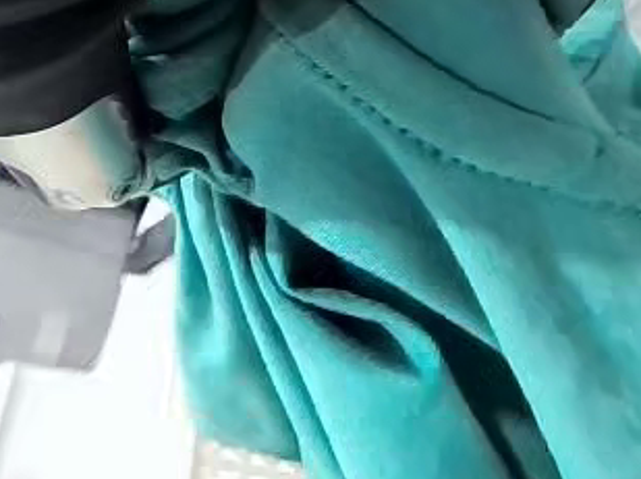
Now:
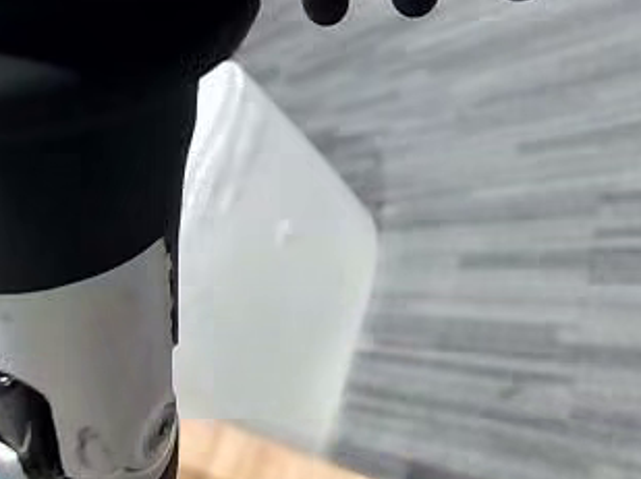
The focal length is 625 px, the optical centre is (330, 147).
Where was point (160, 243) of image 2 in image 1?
on the gripper
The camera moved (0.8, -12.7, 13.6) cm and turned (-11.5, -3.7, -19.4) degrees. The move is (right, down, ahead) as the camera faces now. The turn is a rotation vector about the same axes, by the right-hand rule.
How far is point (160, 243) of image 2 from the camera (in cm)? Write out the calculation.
In image 1: it moves with the camera, so can't triangulate
Depth ≈ 7.7 cm
